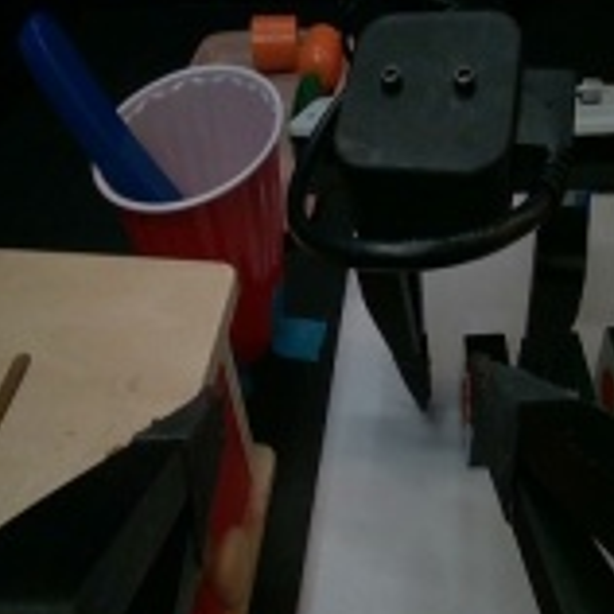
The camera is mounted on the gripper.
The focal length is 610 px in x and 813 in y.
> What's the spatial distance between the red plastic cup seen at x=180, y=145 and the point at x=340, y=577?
17 centimeters
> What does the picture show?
A robot's dark gripper fingers frame a cluttered dark surface with a red cup holding a blue object, a light wooden box, a black device with a cable, and white paper-like strips.
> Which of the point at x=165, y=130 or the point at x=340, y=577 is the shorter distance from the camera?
the point at x=340, y=577
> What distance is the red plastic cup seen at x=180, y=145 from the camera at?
31 centimeters
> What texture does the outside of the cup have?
Vertical ridges
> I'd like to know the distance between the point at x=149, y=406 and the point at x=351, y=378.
13 centimeters
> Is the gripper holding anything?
No, nothing can be seen held between the gripper's fingers.
